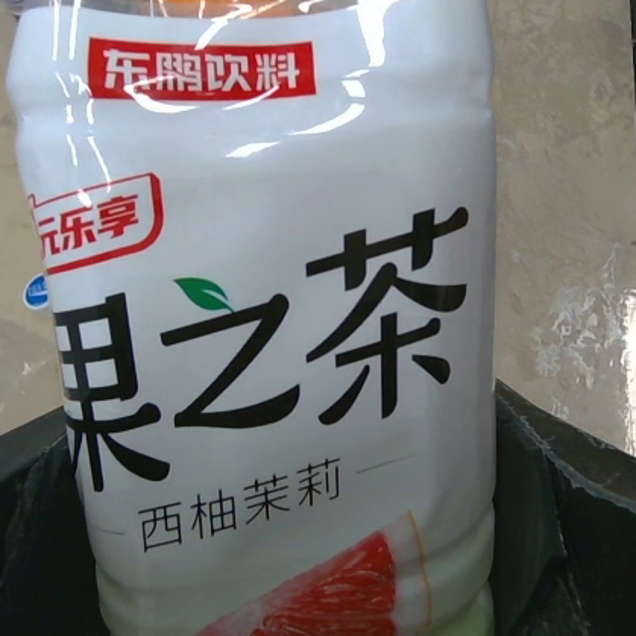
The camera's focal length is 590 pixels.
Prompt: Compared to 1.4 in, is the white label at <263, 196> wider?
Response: Yes

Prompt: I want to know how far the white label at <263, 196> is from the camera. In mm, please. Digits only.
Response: 71

